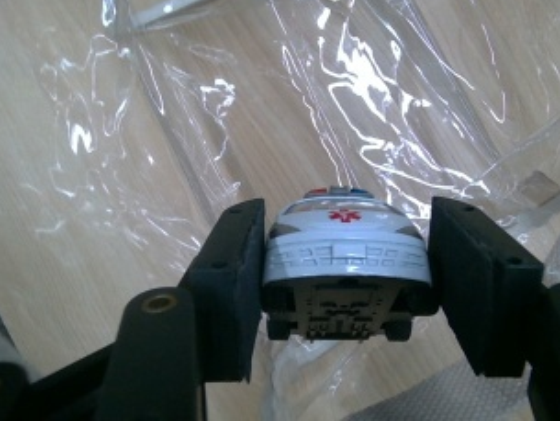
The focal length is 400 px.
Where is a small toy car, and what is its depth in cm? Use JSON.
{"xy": [346, 280], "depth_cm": 8.7}
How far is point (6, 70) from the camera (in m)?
0.26
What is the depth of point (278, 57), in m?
0.27
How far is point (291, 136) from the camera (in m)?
0.27
